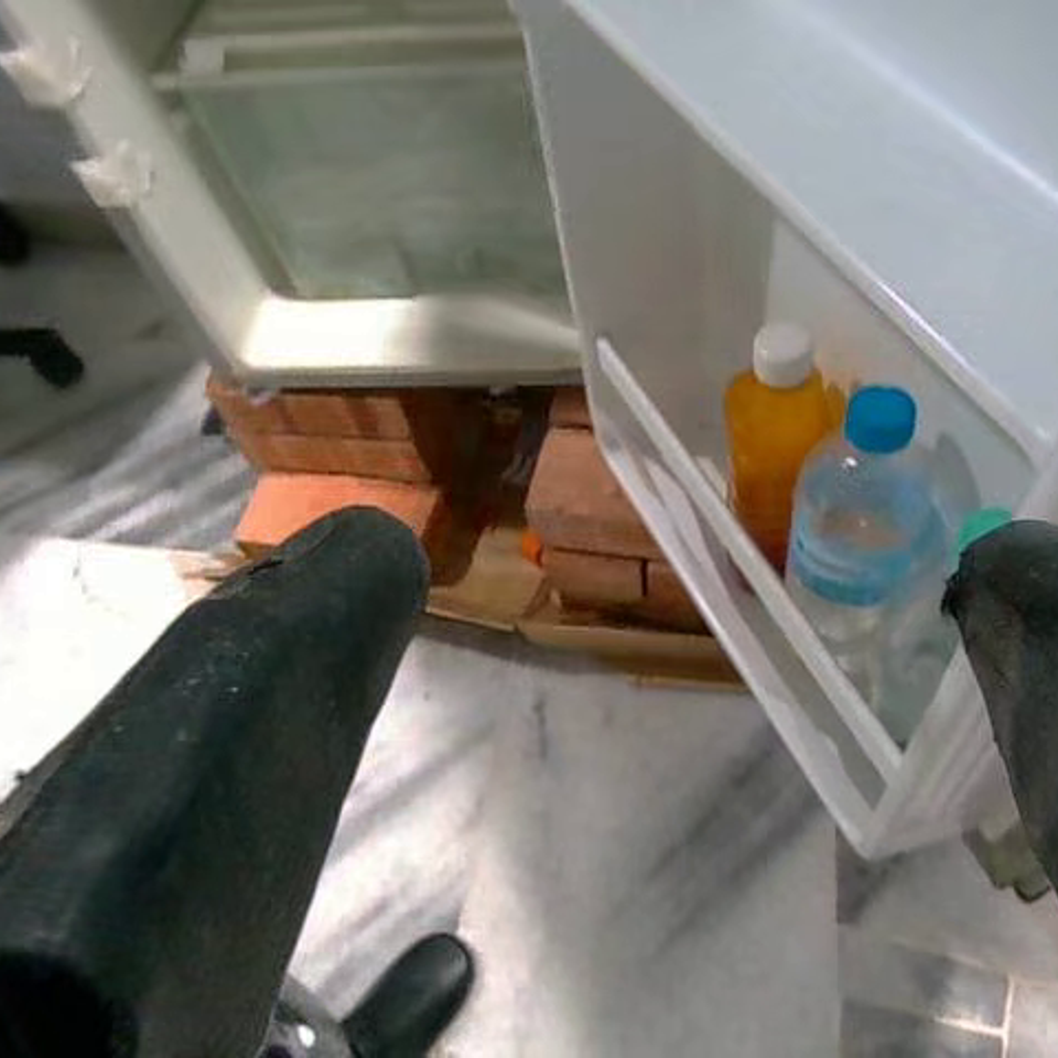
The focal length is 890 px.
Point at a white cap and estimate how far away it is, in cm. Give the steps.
Location: (783, 353)
Endpoints: (783, 322), (783, 386)
Size in pixels = 386 - 322 = 64 px
True size ≈ 3.0 cm
Depth = focal length · true size / size in pixels = 890 · 3.0 / 64 = 41.7 cm
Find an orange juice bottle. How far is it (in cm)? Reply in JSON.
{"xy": [779, 406], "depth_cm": 43.8}
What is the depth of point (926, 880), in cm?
74.0
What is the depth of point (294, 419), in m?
0.879
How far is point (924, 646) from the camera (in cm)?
42.1
